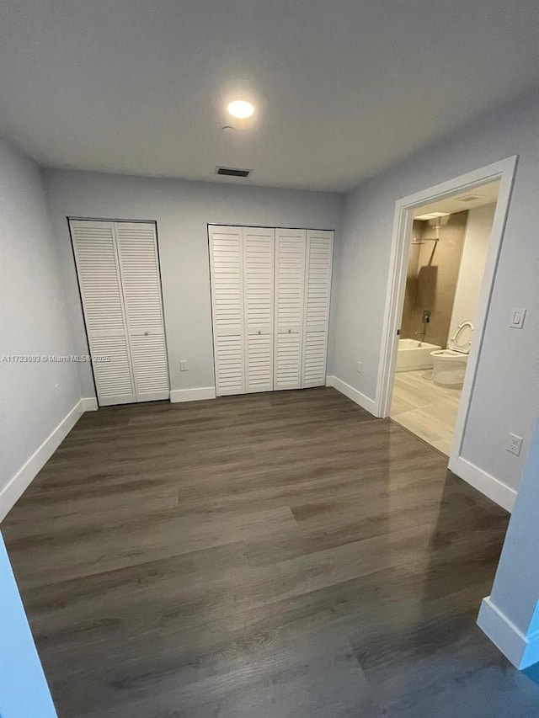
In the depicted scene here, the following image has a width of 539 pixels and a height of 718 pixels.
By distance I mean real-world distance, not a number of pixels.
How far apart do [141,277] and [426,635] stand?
3454mm

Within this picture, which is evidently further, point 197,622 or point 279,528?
point 279,528

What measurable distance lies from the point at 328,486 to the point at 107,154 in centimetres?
311

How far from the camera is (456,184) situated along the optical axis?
206cm

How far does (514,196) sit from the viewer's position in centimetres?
172

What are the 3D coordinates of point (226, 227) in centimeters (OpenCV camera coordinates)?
(-48, -145, 323)

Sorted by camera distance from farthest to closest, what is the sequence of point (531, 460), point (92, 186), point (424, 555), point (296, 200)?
point (296, 200), point (92, 186), point (424, 555), point (531, 460)

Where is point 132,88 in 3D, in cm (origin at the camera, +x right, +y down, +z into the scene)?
(-73, -144, 156)

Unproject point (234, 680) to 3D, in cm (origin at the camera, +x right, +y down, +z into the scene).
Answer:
(-13, 119, 109)

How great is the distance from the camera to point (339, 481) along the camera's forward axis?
2.15 m

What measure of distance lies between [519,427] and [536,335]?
57 centimetres

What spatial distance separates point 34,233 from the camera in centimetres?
248

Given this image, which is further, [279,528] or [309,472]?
[309,472]

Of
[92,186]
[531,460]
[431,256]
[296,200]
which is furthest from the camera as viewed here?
[431,256]

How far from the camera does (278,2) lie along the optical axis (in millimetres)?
1075

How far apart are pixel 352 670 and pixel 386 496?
3.46 feet

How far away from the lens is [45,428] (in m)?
2.42

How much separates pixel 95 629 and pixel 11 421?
1.44m

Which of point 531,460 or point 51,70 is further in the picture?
point 51,70

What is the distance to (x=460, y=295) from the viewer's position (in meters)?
4.52

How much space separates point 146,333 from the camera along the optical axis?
10.9 feet

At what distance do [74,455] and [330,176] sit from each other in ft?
11.3

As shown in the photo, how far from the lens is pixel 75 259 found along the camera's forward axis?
2.97m
